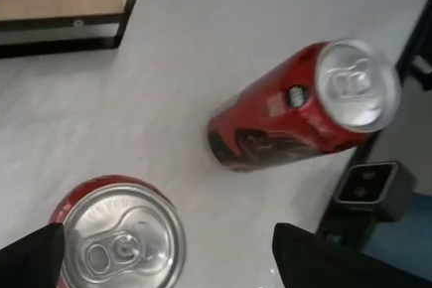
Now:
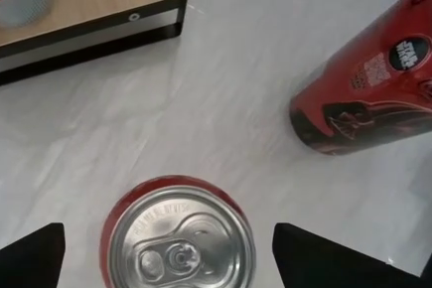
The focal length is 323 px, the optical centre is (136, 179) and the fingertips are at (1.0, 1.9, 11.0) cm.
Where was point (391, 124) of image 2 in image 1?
[283, 150]
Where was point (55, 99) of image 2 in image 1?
out of view
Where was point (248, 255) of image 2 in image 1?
[181, 244]
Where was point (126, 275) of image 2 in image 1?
[77, 268]
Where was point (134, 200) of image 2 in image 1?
[80, 197]
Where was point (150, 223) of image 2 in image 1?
[95, 218]
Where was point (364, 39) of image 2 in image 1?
[269, 80]
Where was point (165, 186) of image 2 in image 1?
[108, 183]
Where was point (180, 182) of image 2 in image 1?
[120, 180]
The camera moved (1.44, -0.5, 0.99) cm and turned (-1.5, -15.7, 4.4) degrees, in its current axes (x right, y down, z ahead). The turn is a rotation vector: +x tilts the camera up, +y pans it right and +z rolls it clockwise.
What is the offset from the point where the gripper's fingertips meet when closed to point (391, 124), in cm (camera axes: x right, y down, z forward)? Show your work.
In image 1: (283, 150)
Lens distortion: small, but the parallax is too slight for a reliable depth
Estimated depth ≈ 16.1 cm
Right of the camera ≈ 12.9 cm
Down from the camera ≈ -2.8 cm
From the fingertips = (right, down, depth) − fingertips = (12.9, -2.8, 16.1) − (1.0, 1.9, 11.0) = (11.9, -4.7, 5.1) cm
Would closing now pinch that exact spot? no
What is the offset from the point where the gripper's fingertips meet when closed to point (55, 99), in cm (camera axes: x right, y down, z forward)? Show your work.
In image 1: out of view, so can't triangulate
Estimated depth ≈ 25.0 cm
Right of the camera = (x − centre x) × depth / focal length = (55 − 136) × 25.0 / 323 = -6.3 cm
Down from the camera = (y − centre y) × depth / focal length = (99 − 179) × 25.0 / 323 = -6.2 cm
From the fingertips = (right, down, depth) − fingertips = (-6.3, -6.2, 25.0) − (1.0, 1.9, 11.0) = (-7.3, -8.1, 14.0) cm
Would closing now pinch that exact spot? no
